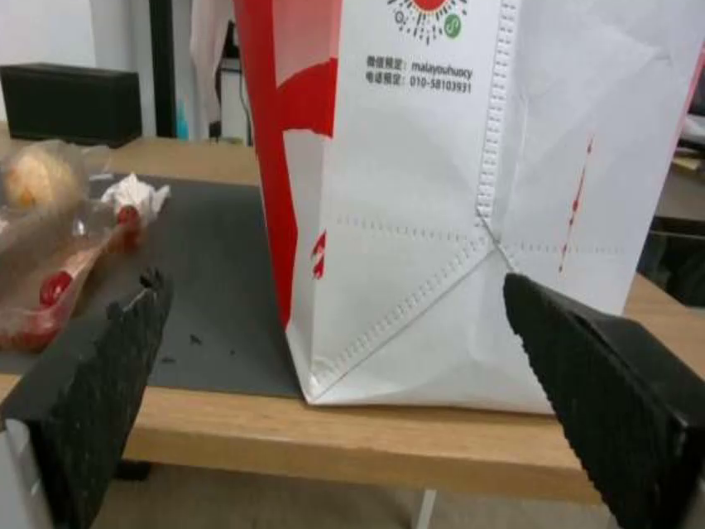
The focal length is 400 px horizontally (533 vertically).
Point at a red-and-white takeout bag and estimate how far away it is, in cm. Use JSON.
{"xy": [440, 194], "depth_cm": 23.1}
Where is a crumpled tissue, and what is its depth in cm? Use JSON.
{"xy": [134, 192], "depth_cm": 47.0}
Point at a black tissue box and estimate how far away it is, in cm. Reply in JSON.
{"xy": [69, 103], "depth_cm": 73.4}
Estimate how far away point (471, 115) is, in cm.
21.6
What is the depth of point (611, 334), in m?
0.087
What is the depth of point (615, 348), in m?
0.083
